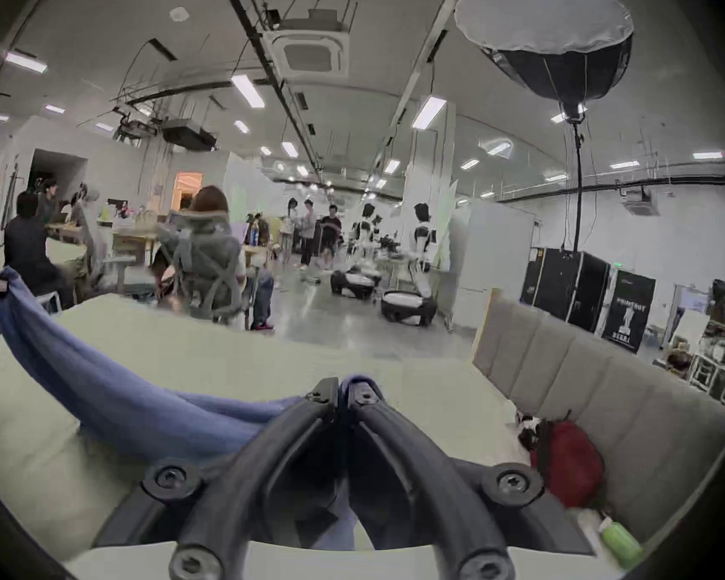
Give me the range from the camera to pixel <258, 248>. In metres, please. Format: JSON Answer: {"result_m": 1.83}
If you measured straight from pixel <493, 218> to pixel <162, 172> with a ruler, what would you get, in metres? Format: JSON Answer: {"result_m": 8.32}
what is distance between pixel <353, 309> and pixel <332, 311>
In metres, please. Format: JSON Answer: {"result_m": 0.34}
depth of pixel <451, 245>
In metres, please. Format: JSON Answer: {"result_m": 3.37}
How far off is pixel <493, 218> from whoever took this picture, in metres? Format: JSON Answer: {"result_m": 2.72}
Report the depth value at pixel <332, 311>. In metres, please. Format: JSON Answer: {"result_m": 2.97}
